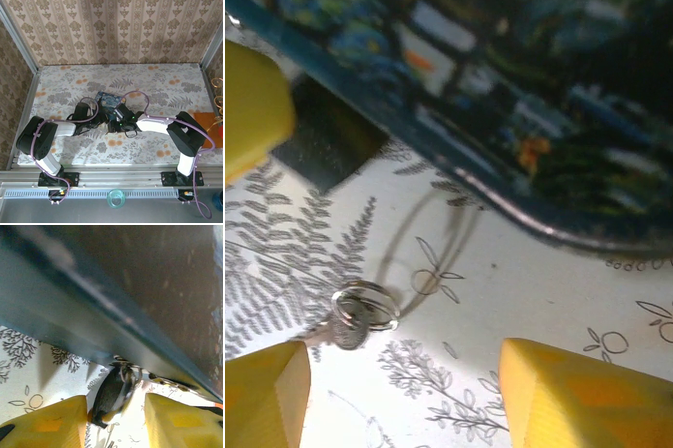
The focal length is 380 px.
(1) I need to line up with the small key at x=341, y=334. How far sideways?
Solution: 21 mm left.
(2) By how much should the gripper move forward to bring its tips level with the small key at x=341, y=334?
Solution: About 29 mm.
